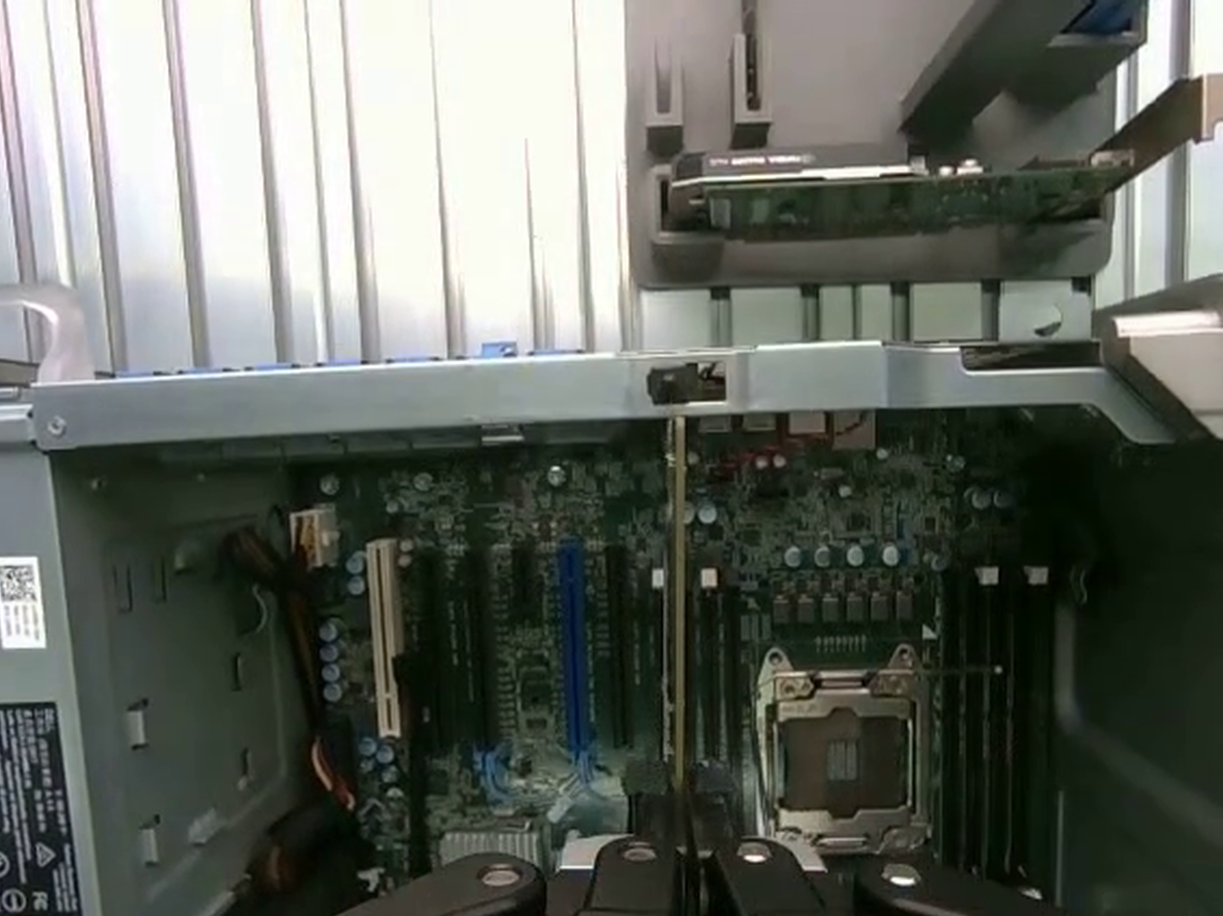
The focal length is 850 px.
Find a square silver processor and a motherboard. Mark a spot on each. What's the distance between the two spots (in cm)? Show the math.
Square silver processor: pixel (841, 733), depth ~ 37.3 cm
Motherboard: pixel (495, 582), depth ~ 37.6 cm
Offset across the image ~ 16.6 cm
Depth offset = 37.6 - 37.3 = 0.3 cm
Straight-line distance = sqrt(offset across the image**2 + depth offset**2) = sqrt(16.6**2 + 0.3**2) = 16.6 cm
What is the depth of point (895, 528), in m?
0.366
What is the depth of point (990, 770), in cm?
37.2
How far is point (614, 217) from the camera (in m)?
0.377
